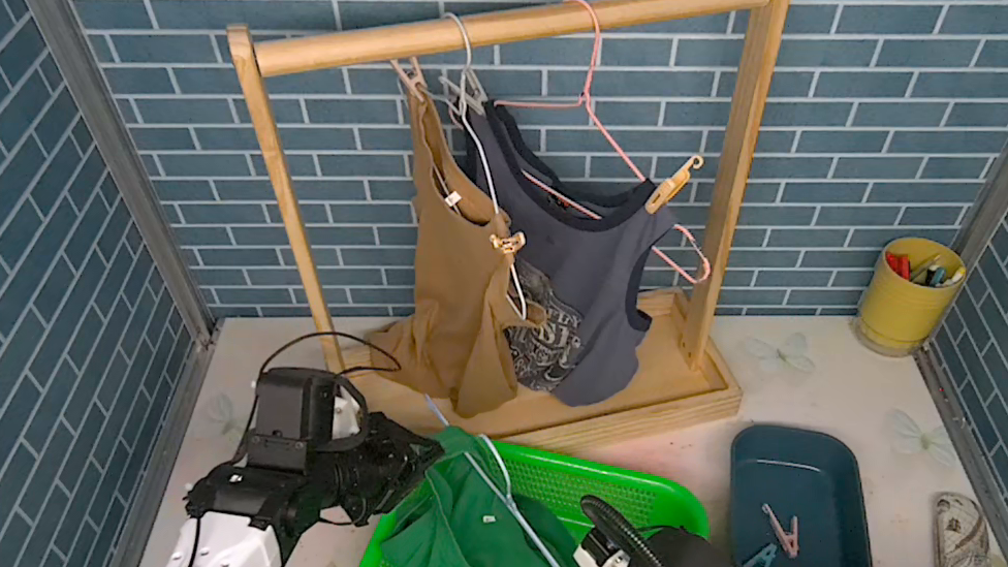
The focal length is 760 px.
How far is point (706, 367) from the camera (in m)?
1.149
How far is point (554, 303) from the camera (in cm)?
99.5
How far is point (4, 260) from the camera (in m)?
0.805
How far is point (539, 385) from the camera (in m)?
1.101
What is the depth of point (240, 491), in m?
0.572
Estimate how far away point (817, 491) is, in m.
1.036
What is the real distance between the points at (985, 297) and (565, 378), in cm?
64.0
